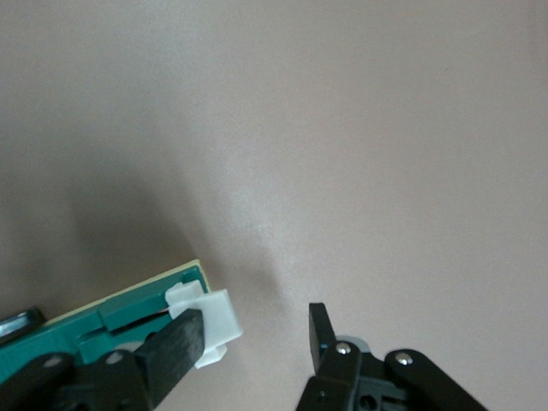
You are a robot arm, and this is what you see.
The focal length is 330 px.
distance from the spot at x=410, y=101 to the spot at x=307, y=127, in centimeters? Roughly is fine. 8 cm
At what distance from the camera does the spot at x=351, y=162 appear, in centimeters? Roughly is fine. 23 cm
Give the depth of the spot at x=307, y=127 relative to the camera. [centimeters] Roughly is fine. 22 cm
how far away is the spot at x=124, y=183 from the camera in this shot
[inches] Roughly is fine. 8 in
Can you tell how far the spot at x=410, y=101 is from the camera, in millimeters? 243 mm
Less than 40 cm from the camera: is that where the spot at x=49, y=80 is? Yes
